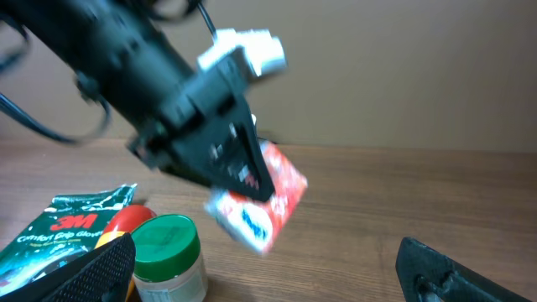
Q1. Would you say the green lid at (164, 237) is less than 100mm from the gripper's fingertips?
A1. no

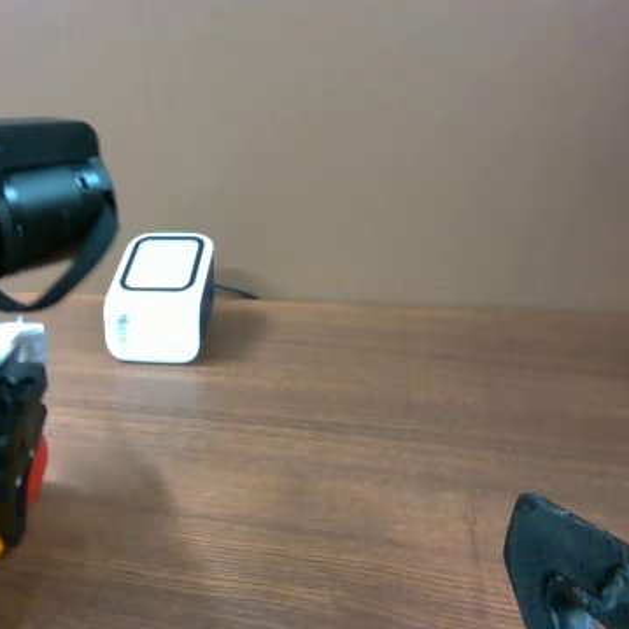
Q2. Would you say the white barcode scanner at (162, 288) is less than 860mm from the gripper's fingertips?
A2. yes

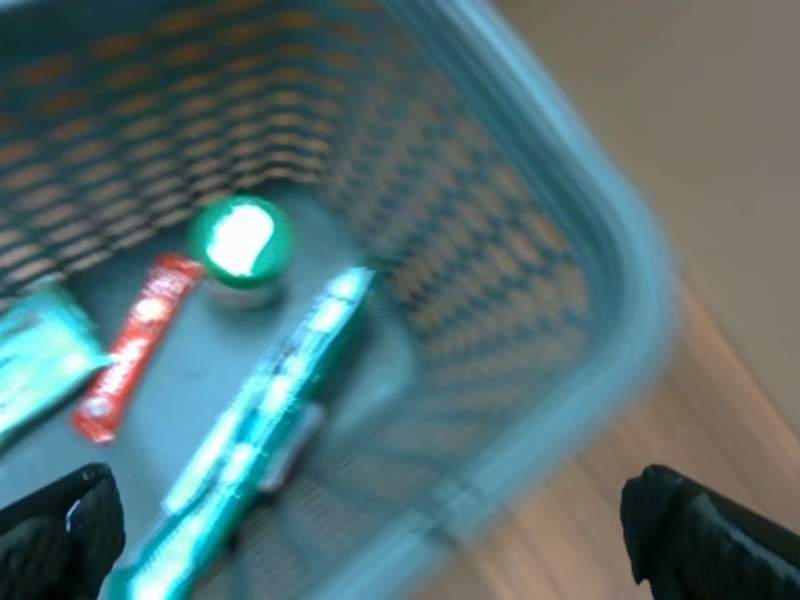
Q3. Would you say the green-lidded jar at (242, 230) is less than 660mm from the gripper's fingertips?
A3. yes

